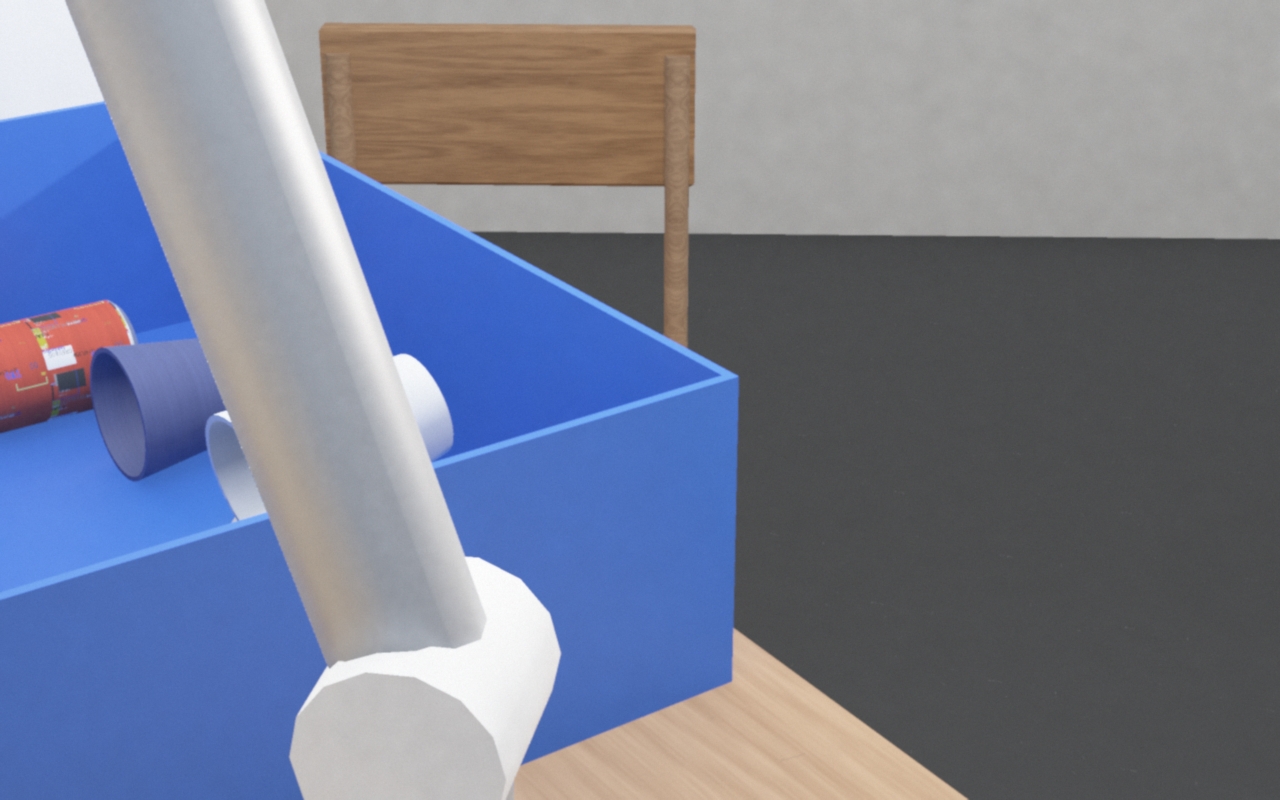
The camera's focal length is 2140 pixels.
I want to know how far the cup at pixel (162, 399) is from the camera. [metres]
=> 1.25
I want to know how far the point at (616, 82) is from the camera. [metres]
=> 2.40
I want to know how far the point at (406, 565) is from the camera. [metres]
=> 0.68
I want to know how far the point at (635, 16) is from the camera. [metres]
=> 4.05
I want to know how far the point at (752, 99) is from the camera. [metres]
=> 4.11
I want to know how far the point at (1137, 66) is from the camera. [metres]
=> 4.06
